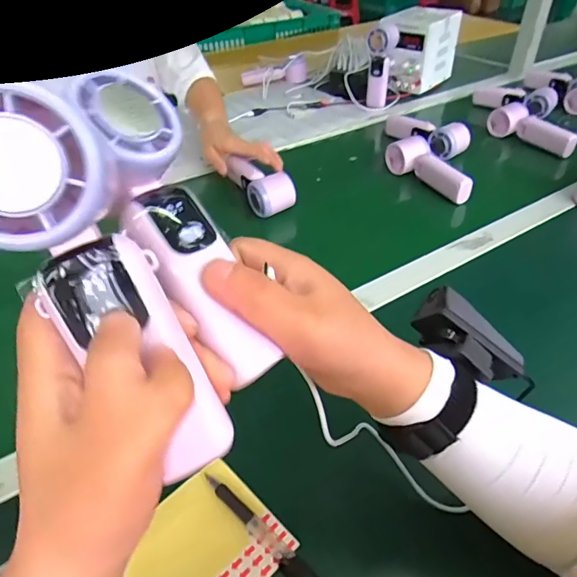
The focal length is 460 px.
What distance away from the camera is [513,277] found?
534 millimetres

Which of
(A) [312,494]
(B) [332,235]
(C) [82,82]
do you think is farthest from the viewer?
(B) [332,235]

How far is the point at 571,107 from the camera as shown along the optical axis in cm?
102.8

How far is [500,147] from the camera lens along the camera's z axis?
3.031ft

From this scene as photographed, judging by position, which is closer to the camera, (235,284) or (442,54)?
(235,284)

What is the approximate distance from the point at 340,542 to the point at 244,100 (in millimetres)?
966

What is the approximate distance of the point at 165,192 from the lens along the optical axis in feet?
0.76

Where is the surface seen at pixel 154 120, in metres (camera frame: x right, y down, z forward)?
(-0.067, -0.083, 0.226)

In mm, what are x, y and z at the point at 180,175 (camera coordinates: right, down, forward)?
(-195, -203, 817)

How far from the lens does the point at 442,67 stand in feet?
3.73

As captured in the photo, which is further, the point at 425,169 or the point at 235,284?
the point at 425,169

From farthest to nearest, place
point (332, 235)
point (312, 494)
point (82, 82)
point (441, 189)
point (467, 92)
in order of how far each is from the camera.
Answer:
1. point (467, 92)
2. point (332, 235)
3. point (441, 189)
4. point (312, 494)
5. point (82, 82)

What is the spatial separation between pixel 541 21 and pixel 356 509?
49.66 inches

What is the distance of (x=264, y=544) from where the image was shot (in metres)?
0.34

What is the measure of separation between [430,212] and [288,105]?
48.0cm

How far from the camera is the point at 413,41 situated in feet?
3.44

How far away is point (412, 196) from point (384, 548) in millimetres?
559

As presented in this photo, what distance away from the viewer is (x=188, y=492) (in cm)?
36.5

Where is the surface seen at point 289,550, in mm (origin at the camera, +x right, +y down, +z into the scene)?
(1, 193, 335)

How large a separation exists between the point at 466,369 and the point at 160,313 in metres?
0.18

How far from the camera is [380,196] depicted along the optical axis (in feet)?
2.67

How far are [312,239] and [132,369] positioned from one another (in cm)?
66.2

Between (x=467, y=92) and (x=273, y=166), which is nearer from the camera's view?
(x=273, y=166)
